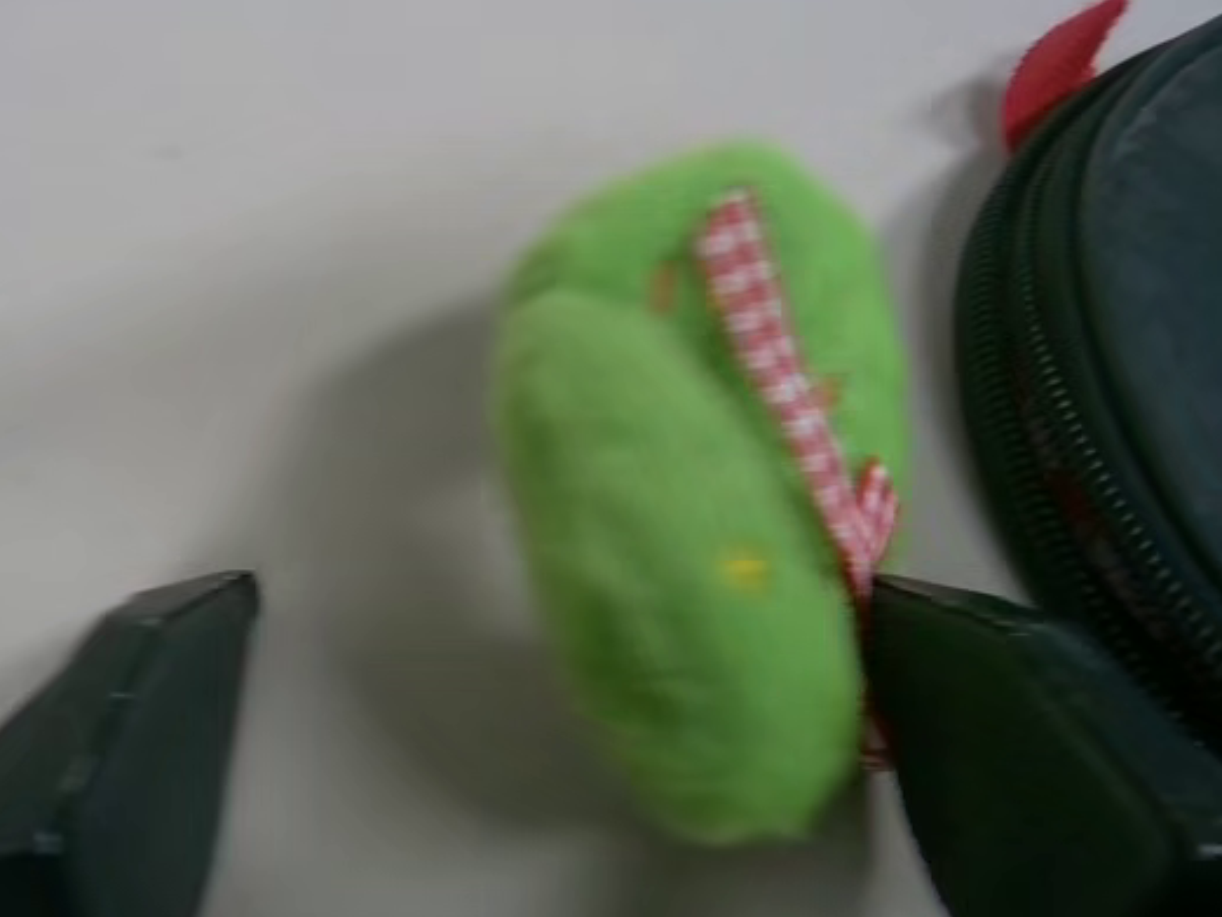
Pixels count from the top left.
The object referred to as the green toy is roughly 7.2 centimetres long.
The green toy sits 7.7 centimetres from the camera.
